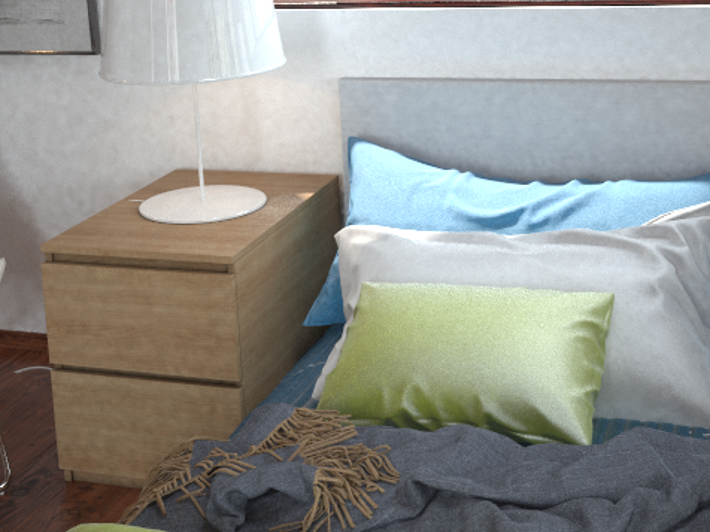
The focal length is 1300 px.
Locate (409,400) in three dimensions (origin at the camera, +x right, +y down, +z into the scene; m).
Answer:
(0.09, 0.21, 2.23)

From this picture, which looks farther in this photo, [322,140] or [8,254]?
[8,254]

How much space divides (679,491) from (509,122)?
1301 millimetres

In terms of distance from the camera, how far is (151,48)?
260cm

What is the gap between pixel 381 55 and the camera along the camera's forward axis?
9.77ft

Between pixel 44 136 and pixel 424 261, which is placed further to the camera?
pixel 44 136

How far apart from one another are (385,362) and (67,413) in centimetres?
84

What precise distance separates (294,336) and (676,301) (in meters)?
0.88

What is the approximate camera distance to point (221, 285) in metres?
2.56

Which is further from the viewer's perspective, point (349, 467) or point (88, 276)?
point (88, 276)

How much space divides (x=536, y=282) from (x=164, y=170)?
1.21m

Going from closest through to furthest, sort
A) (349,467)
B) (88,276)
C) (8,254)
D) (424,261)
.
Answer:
(349,467)
(424,261)
(88,276)
(8,254)

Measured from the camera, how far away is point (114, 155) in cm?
330

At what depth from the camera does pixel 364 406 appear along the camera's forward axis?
2262 mm

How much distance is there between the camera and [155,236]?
8.84 feet

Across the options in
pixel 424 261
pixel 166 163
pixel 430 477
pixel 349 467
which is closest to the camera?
pixel 430 477

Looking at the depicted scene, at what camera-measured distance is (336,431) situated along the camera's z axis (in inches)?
84.7

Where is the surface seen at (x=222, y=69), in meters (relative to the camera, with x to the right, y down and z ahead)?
(-0.27, -0.40, 2.62)

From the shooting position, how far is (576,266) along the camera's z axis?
2.39 metres

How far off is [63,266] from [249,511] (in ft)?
2.89

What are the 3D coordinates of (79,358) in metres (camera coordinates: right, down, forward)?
(-0.56, 0.18, 2.73)

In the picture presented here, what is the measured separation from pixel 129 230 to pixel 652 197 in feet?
3.52

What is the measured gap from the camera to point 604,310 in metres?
2.30
